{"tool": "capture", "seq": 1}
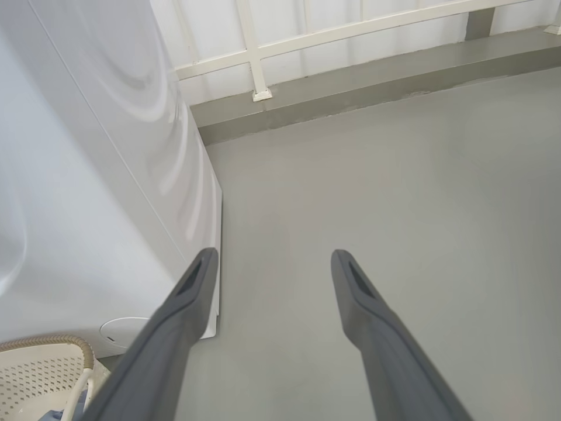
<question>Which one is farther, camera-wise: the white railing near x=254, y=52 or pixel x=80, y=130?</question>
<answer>white railing near x=254, y=52</answer>
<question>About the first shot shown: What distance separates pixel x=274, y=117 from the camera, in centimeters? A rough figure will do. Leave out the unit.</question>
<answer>93</answer>
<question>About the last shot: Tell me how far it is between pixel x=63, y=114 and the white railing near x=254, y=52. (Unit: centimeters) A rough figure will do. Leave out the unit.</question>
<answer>79</answer>
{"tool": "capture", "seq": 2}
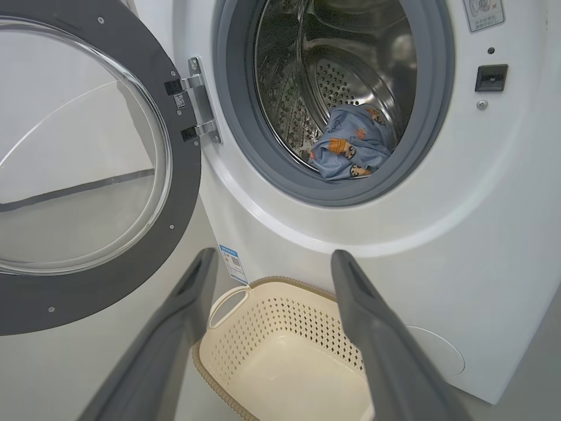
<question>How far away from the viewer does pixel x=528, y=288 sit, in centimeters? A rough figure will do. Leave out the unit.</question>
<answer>29</answer>
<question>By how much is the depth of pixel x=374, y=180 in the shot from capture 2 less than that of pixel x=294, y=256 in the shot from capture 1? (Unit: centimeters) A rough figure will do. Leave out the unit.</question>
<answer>20</answer>
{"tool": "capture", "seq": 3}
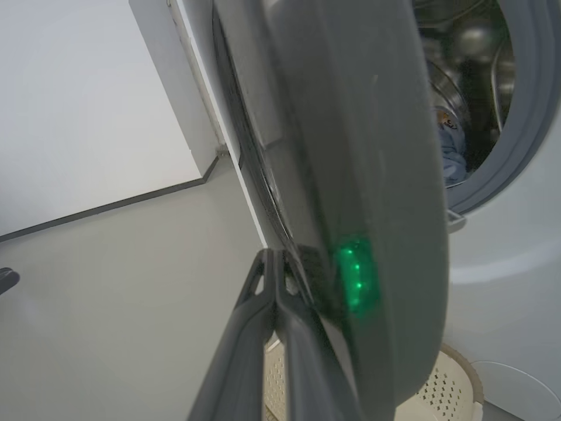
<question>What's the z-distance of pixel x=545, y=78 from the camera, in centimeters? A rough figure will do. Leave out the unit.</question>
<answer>21</answer>
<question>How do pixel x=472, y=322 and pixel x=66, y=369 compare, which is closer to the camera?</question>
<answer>pixel x=472, y=322</answer>
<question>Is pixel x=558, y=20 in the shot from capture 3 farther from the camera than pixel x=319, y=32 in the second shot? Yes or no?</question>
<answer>No</answer>
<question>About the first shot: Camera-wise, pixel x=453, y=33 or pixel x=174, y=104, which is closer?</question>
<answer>pixel x=174, y=104</answer>
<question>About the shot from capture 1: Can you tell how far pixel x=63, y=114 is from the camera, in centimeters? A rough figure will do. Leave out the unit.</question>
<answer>21</answer>
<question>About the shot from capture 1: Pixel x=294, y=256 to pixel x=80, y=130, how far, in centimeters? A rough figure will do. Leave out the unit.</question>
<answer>41</answer>
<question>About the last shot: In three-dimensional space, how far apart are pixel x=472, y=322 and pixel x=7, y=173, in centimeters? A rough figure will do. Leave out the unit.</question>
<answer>214</answer>
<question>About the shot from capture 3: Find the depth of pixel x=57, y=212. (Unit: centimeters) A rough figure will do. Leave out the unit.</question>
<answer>163</answer>
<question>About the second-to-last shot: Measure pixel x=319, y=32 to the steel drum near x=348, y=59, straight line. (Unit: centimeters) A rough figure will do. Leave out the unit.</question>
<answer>8</answer>
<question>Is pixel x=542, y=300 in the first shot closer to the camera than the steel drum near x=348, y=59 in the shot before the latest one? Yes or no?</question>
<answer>Yes</answer>
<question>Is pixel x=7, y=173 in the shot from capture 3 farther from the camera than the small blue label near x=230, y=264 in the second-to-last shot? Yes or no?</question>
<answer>Yes</answer>
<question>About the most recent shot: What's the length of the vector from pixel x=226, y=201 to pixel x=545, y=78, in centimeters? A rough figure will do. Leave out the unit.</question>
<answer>118</answer>
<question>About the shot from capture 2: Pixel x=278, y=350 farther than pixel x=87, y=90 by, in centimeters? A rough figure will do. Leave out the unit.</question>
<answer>20</answer>
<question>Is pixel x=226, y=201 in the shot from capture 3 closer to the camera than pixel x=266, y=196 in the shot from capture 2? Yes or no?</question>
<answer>No</answer>
